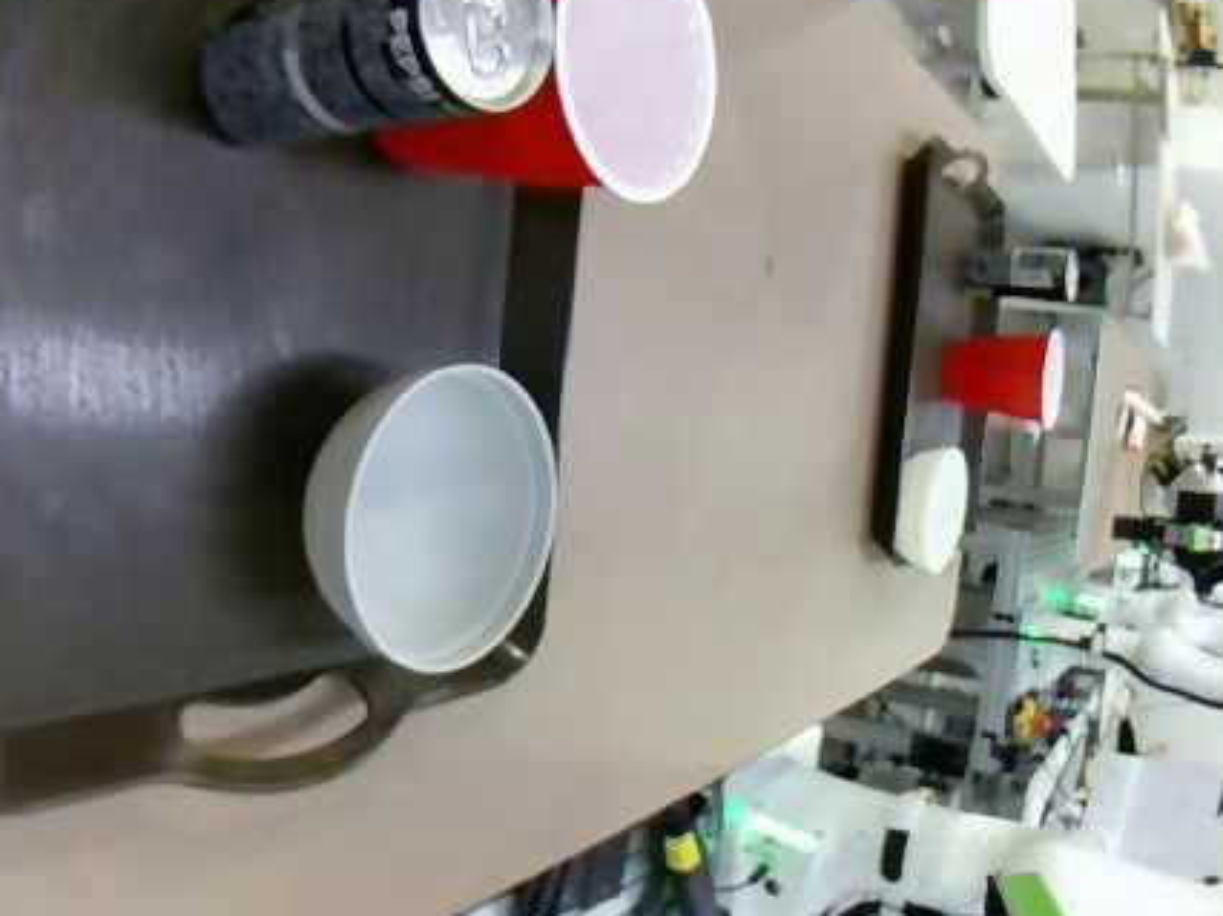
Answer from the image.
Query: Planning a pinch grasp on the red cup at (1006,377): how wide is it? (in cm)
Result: 7.6
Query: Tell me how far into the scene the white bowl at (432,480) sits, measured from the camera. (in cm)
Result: 40.9
